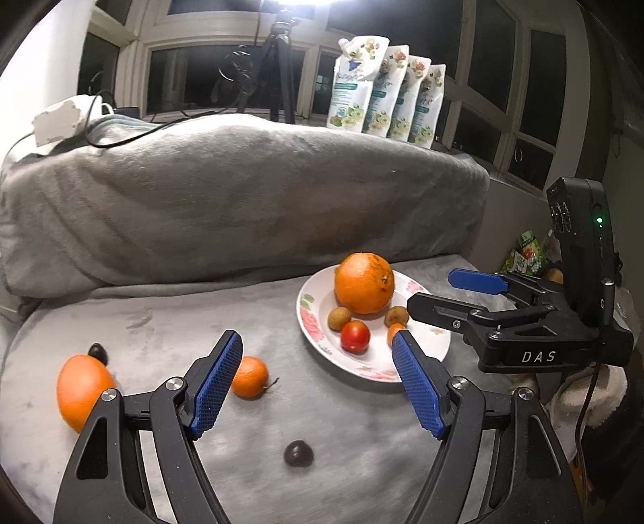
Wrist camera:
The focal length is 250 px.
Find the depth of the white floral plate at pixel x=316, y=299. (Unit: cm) 28.5
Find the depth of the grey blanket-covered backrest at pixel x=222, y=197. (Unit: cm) 23.2
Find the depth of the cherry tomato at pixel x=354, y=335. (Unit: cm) 24.0
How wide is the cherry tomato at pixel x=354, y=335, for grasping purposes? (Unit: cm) 3.1
